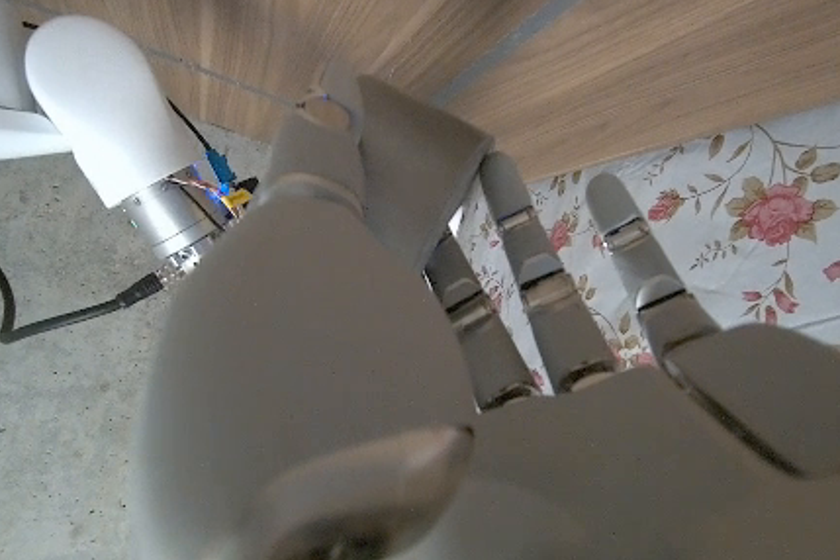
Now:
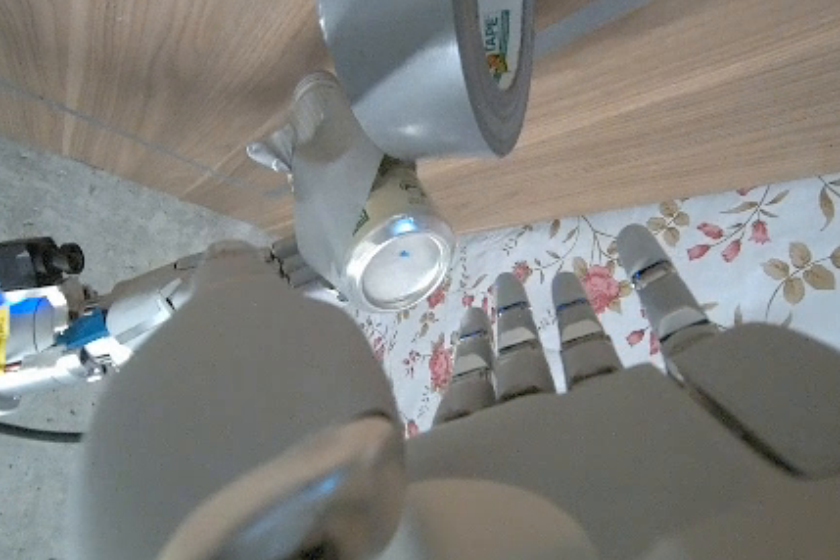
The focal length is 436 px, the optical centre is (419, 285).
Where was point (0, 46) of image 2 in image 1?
[146, 6]
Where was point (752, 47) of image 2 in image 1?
out of view
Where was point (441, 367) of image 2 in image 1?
hidden
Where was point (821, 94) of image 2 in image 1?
out of view
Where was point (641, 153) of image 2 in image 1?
out of view
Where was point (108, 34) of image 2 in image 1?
out of view
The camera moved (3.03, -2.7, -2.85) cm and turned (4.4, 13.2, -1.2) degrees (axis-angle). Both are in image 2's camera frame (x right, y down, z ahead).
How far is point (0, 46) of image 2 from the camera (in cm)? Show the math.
Same point in image 1: (146, 6)
Lens distortion: small, but non-square pixels can throw off triangulation
Depth ≈ 42.9 cm
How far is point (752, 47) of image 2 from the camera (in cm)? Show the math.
Same point in image 1: out of view, so can't triangulate
Depth ≈ 26.9 cm
